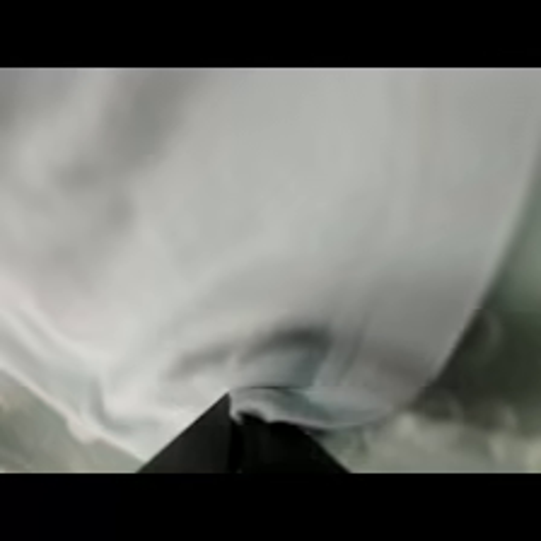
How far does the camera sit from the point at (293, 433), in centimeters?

15.5cm

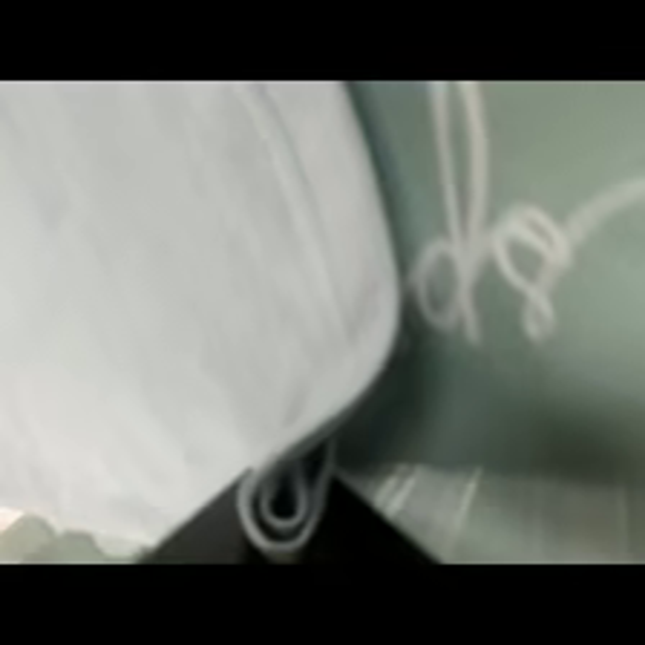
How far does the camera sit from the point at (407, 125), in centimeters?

11.4cm

